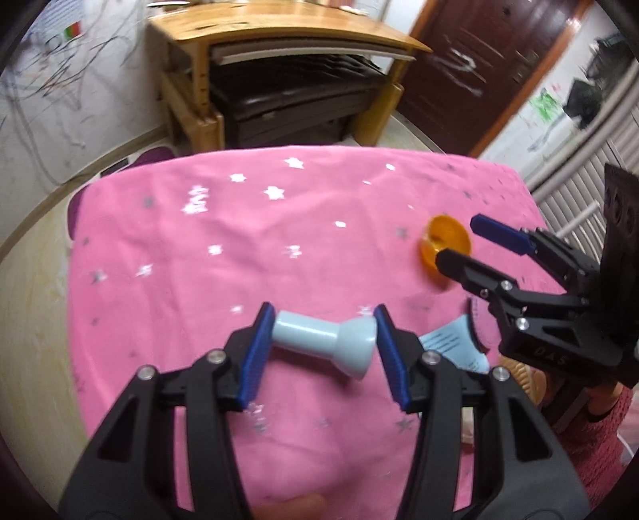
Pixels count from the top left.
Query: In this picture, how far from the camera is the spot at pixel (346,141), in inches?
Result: 54.5 in
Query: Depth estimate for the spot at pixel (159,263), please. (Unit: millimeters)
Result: 125 mm
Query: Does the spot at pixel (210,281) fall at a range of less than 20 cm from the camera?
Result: yes
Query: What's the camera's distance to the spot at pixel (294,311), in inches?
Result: 5.4 in
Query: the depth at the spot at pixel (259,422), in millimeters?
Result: 104 mm
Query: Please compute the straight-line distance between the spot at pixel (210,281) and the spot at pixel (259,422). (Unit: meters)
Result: 0.083 m
